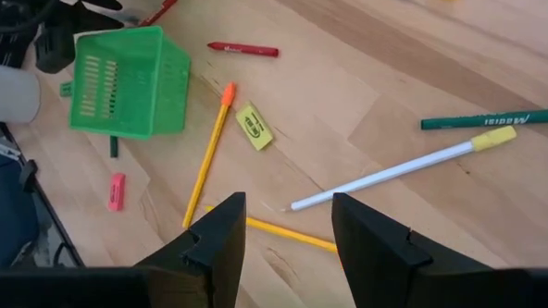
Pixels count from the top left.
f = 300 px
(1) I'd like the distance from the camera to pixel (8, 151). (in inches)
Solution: 21.0 in.
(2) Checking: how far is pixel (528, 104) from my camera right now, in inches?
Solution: 8.0 in.
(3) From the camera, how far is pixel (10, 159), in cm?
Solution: 59.3 cm.
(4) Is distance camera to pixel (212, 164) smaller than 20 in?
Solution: Yes.
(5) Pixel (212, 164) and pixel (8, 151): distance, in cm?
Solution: 47.4 cm.
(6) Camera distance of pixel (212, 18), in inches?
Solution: 12.9 in.
